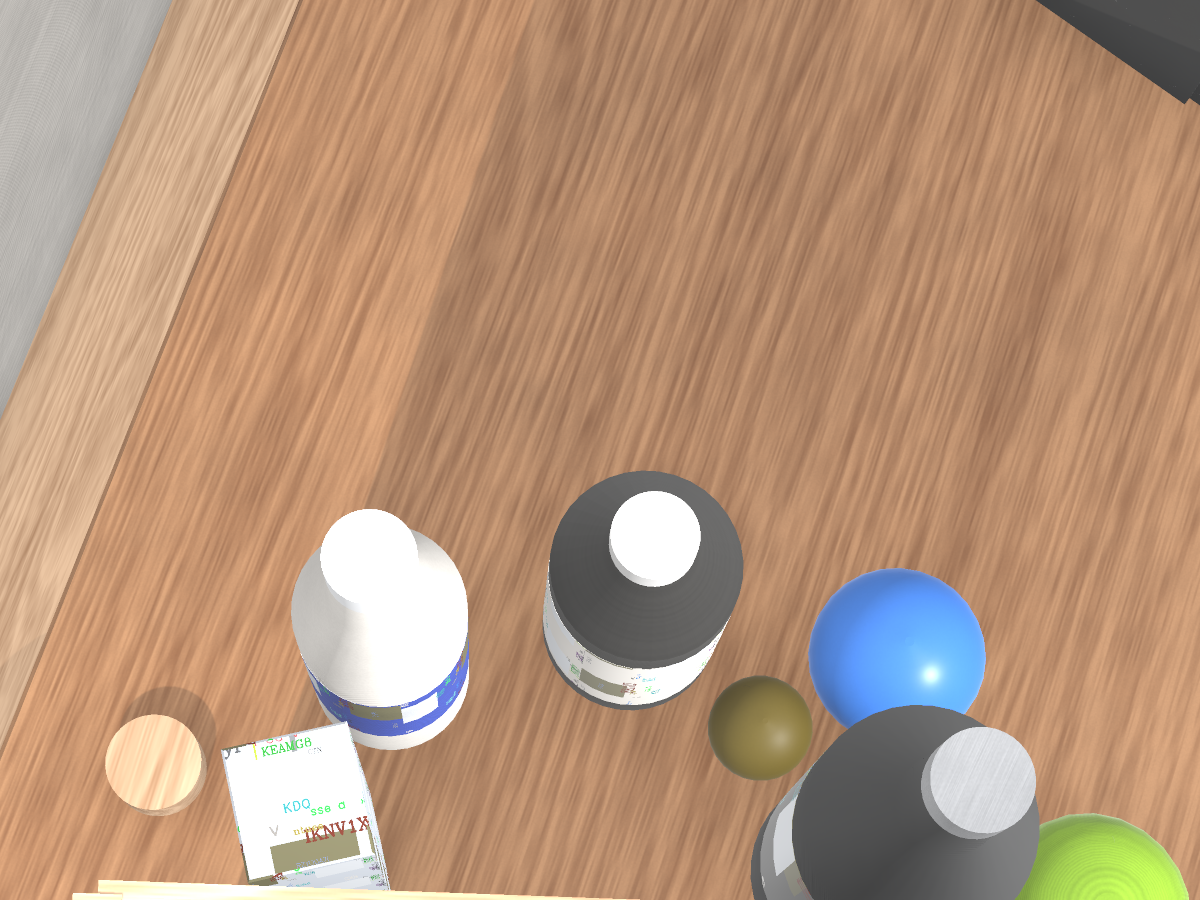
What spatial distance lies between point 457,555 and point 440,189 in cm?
15.0

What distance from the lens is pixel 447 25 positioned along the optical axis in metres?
1.173

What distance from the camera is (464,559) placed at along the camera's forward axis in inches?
44.16

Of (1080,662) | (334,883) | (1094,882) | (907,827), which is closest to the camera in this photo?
(907,827)

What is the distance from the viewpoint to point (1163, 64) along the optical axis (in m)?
1.160

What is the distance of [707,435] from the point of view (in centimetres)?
113.7

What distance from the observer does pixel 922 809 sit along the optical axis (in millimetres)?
830

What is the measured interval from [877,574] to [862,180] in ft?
0.585

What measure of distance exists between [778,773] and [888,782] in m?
0.208

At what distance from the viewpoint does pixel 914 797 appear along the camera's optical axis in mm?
837

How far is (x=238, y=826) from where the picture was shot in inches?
35.16

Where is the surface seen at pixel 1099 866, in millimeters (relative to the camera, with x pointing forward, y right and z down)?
(1037, 181, 151)

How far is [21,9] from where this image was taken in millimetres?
1675

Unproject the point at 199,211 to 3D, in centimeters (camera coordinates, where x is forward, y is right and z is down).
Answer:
(199.3, -27.8, -16.6)

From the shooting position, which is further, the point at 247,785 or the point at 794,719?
the point at 794,719

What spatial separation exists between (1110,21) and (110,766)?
0.494m

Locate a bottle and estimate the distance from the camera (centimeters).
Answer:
[639, 588], 96.9 centimeters

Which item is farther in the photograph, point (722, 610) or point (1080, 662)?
point (1080, 662)
